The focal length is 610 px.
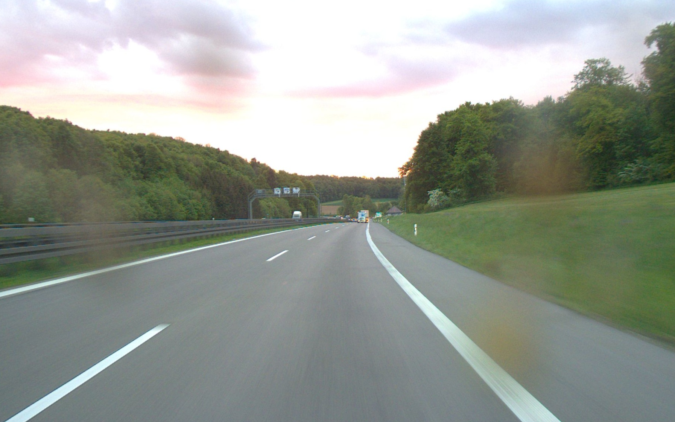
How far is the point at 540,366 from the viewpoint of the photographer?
6319 millimetres

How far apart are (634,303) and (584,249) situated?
243 inches

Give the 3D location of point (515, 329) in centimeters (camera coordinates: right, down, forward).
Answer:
(249, 158, 847)

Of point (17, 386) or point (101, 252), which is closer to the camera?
point (17, 386)

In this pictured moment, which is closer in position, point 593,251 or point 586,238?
point 593,251

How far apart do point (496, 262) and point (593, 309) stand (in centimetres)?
788

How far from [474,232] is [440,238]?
7.38 feet

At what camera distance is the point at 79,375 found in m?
5.89

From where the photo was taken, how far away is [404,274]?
16.5 meters

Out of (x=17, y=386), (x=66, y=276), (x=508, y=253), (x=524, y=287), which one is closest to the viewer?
(x=17, y=386)

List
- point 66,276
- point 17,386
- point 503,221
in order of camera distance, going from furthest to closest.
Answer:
point 503,221 → point 66,276 → point 17,386

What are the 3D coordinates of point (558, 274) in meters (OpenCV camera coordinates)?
(4.60, 1.27, 12.60)

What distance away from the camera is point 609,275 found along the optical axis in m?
12.6

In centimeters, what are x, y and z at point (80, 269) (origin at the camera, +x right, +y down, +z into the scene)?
(-705, 152, 1673)

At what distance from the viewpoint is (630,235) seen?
14416 mm

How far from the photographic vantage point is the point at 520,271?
15.1 m

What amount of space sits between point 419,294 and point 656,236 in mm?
6230

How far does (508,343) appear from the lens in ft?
24.8

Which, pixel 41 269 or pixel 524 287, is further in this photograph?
pixel 41 269

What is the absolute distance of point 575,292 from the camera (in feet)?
37.2

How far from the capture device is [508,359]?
6627 mm

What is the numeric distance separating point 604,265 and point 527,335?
6.65 m

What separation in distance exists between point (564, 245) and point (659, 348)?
399 inches
